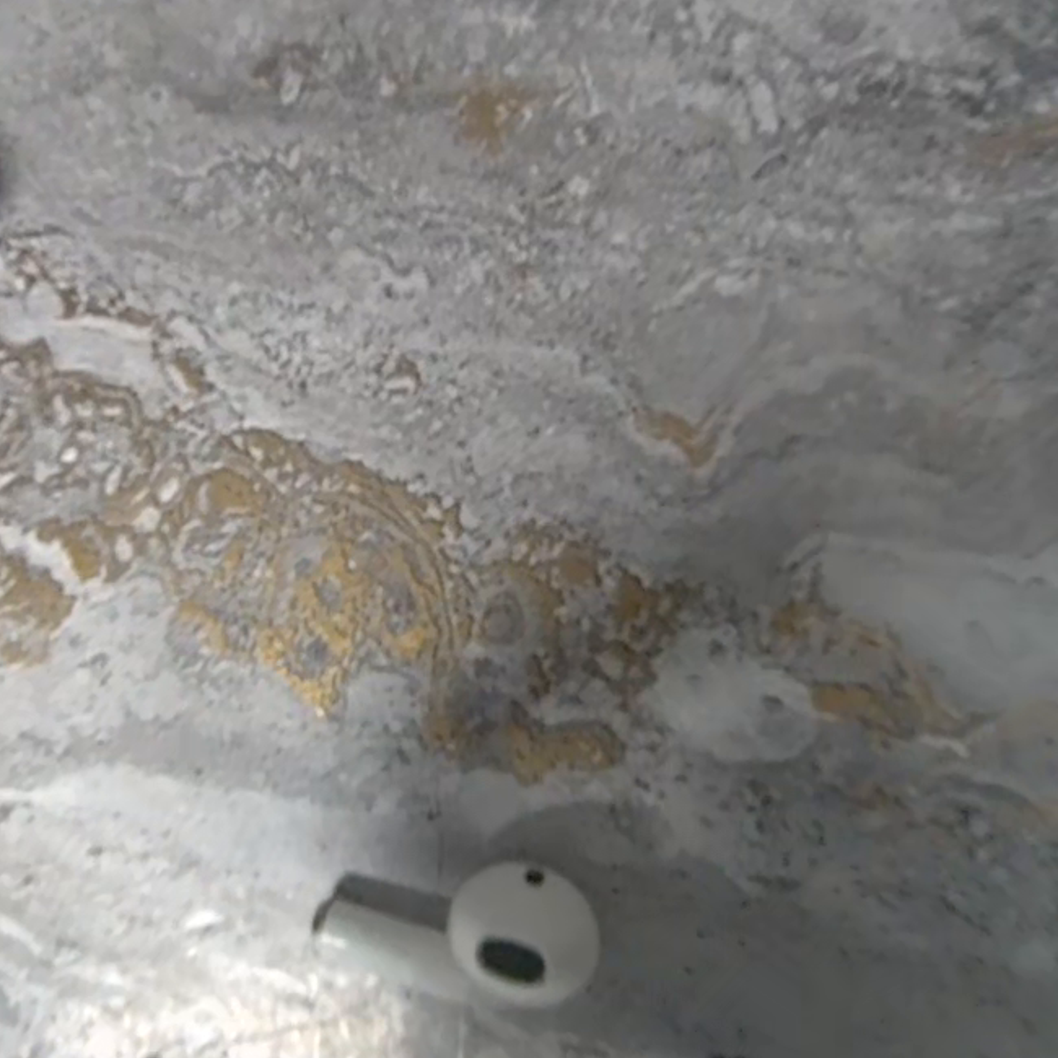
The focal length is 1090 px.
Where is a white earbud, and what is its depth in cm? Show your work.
Pixel: (515, 939)
Opposite edges: (446, 993), (470, 877)
Apparent size = √((470 − 446)² + (993 − 877)²) = 118 px
Real size ≈ 1.3 cm
Depth = focal length × real size ÷ apparent size = 1090 × 1.3 ÷ 118 = 12.0 cm
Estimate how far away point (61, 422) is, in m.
0.13
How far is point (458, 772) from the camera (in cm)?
12.4
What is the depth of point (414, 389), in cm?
12.3
